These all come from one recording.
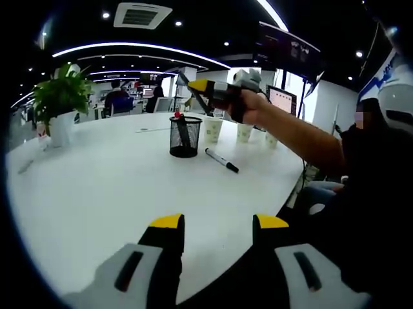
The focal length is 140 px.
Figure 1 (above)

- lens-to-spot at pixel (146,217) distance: 0.163 meters
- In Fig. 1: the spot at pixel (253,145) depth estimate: 0.560 meters
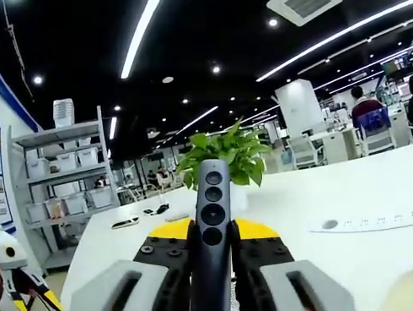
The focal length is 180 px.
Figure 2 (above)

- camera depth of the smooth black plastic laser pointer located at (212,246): 0.104 meters
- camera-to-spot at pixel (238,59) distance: 3.254 meters
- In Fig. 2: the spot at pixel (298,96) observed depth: 4.528 meters
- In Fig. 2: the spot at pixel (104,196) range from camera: 2.102 meters
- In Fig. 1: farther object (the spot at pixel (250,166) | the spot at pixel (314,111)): the spot at pixel (314,111)
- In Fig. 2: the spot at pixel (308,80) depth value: 4.762 meters
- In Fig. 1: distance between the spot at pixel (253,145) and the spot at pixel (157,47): 4.555 meters
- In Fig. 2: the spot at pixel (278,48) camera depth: 3.008 meters
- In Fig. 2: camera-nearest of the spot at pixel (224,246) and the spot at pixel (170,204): the spot at pixel (224,246)
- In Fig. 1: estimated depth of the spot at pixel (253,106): 0.316 meters
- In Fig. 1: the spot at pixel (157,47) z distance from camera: 2.935 meters
